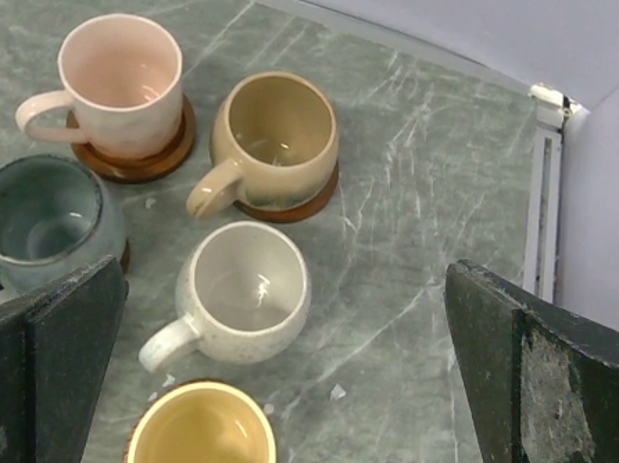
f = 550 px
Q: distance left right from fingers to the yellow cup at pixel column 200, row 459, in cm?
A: left 7.0 cm
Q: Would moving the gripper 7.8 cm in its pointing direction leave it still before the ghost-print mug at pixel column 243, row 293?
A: yes
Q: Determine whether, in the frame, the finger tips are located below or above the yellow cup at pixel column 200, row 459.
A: above
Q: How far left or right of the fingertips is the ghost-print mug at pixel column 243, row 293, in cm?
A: left 4.6 cm
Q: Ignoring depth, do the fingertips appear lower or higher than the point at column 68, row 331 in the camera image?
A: higher
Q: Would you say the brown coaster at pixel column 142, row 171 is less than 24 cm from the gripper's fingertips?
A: no
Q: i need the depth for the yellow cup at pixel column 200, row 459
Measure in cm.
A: ~37.8 cm
